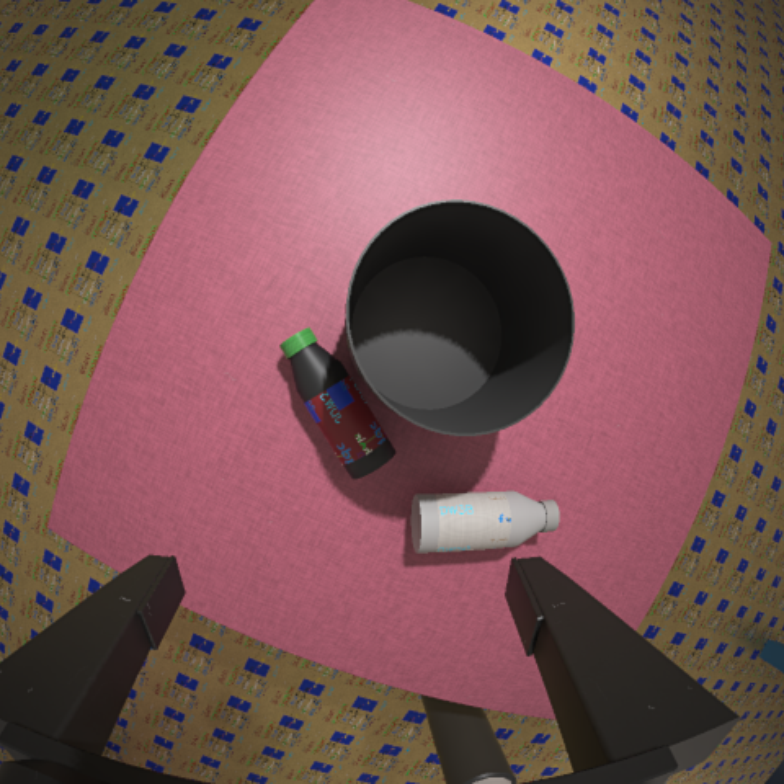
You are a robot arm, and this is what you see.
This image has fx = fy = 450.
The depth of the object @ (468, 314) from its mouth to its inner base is 4.8 inches.
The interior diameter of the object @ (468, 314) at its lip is 5.9 inches.
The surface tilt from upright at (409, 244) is 4 degrees.
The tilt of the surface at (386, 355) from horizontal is 0 degrees.
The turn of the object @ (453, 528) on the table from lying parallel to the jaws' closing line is 2 degrees.
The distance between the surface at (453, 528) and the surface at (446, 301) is 7.8 inches.
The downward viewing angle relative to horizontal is 83 degrees.
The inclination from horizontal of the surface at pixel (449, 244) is 86 degrees.
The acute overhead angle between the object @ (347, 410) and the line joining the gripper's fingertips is 59 degrees.
